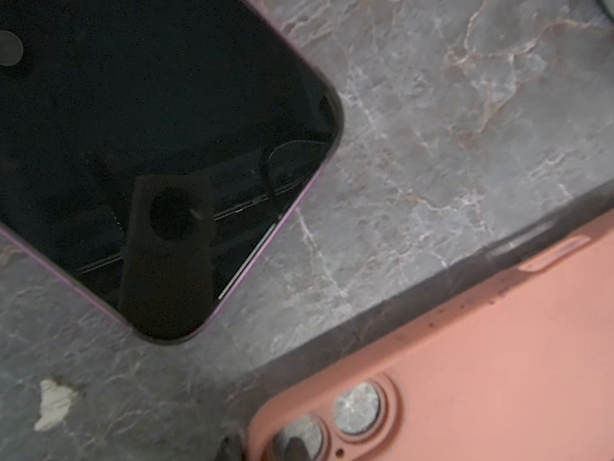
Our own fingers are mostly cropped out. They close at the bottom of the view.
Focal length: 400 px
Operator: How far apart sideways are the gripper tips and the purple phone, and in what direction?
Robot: Left by 0.048 meters.
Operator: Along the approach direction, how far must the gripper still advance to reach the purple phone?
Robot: ~0.030 meters.
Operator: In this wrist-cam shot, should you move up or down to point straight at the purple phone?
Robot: Up.
